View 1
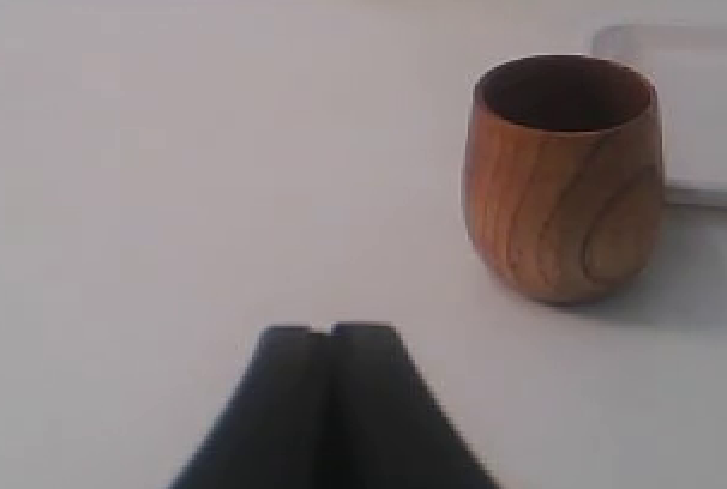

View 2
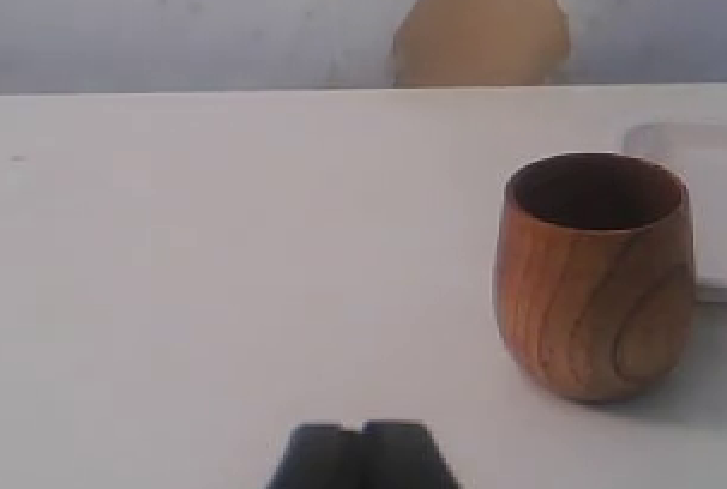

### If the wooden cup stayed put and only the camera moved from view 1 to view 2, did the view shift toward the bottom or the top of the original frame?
The top.

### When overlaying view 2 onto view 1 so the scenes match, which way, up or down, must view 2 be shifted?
Up.

